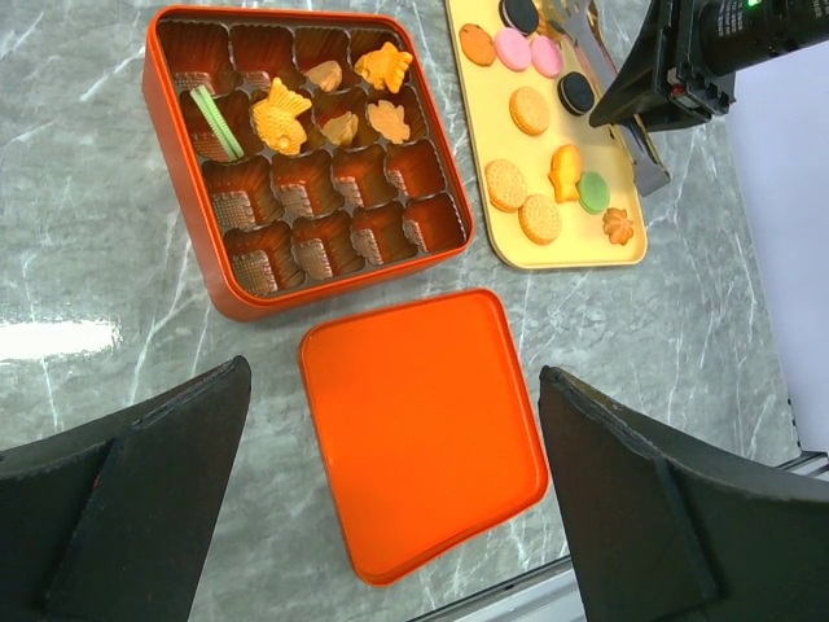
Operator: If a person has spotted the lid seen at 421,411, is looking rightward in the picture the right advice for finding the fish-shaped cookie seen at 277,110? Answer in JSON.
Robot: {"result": "no"}
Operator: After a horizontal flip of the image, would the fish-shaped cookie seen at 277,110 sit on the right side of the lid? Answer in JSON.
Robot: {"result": "yes"}
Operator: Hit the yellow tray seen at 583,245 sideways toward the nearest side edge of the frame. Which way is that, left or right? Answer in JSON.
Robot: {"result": "right"}
